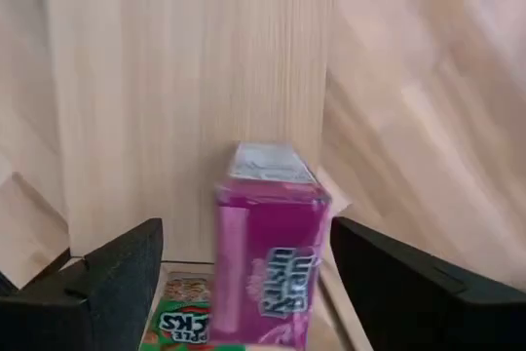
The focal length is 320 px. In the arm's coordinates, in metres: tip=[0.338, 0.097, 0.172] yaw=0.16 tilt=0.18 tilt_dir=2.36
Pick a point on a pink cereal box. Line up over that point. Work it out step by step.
Pink cereal box: at (272, 257)
Spot straight below the gripper: (252, 220)
Offset right in the image ≈ 0.008 m
Offset up in the image ≈ -0.014 m
Image right, in the arm's axes = (cos(yaw), sin(yaw)) = (cos(0.16), sin(0.16)) = (0.987, 0.159)
Image up, in the arm's axes = (-sin(yaw), cos(yaw)) = (-0.159, 0.987)
Move = offset right · image right + offset up · image up = 0.008 · (0.987, 0.159) + (-0.014) · (-0.159, 0.987) = (0.010, -0.013) m
Goal = tip + move = (0.338, 0.097) + (0.010, -0.013) = (0.348, 0.084) m
Length of the move = √(0.010² + (-0.013)²) = 0.016 m
Lined up before moving (within 0.02 m)? 0.016 < 0.02, so yes
